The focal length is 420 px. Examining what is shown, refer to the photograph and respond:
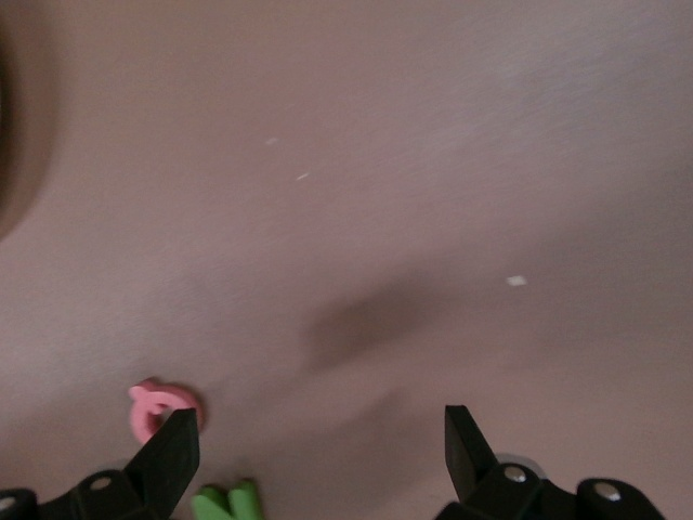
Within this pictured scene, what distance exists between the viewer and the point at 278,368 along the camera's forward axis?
20.4 cm

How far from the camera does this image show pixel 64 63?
0.198 metres

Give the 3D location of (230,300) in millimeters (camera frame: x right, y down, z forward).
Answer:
(-58, 19, 203)

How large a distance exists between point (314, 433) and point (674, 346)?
0.169m

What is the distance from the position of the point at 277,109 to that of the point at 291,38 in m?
0.032

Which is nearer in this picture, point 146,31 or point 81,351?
point 146,31

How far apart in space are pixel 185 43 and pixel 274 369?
159 millimetres

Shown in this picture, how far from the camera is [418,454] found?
20.2 centimetres

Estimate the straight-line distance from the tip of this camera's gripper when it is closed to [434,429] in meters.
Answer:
0.066

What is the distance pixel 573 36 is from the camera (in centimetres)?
17.5

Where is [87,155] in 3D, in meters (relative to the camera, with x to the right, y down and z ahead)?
(-0.128, -0.052, 0.202)

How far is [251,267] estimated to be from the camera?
20.0 cm

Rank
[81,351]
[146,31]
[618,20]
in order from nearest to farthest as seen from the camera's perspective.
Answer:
[618,20], [146,31], [81,351]

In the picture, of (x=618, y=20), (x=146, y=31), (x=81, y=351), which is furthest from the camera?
(x=81, y=351)

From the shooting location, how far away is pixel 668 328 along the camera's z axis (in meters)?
0.184

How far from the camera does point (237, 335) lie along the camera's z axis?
0.204 m

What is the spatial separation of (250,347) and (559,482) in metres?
0.160

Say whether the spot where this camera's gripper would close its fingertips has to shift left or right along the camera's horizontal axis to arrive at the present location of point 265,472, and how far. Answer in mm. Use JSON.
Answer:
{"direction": "left", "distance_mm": 31}

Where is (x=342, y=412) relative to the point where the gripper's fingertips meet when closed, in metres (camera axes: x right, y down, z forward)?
(0.008, 0.013, 0.039)

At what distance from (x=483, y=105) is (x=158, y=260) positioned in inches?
6.60

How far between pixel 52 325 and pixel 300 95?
0.563 feet

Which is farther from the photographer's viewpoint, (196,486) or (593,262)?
(196,486)

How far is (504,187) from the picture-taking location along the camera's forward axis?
18.4cm

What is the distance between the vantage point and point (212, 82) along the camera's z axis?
0.192 m

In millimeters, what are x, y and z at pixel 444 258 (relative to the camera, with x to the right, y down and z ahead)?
(43, -2, 190)

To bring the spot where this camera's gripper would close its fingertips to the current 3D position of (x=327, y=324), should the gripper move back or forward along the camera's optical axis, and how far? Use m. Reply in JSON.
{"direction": "forward", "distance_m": 0.035}

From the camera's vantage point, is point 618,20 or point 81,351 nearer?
point 618,20
